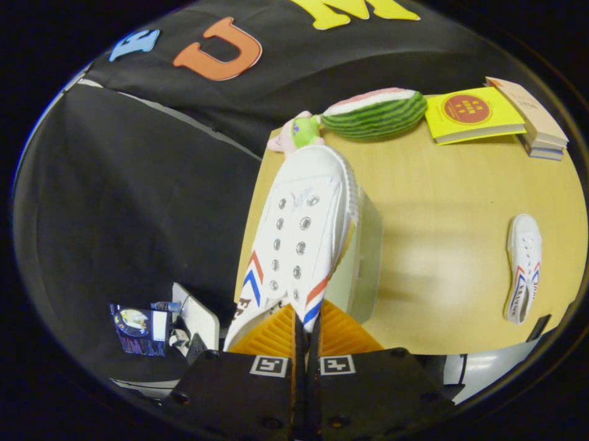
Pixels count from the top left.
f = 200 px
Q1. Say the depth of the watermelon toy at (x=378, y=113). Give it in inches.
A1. Its depth is about 14.4 in.

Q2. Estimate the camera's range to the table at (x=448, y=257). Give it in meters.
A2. Maybe 0.295 m.

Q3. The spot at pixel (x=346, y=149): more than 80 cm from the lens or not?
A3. No

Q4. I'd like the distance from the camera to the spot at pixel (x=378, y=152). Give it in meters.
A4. Its depth is about 0.478 m.

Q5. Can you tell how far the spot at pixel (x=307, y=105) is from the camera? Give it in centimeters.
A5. Somewhere near 64.3 cm.

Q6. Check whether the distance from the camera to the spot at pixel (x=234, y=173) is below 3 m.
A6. Yes

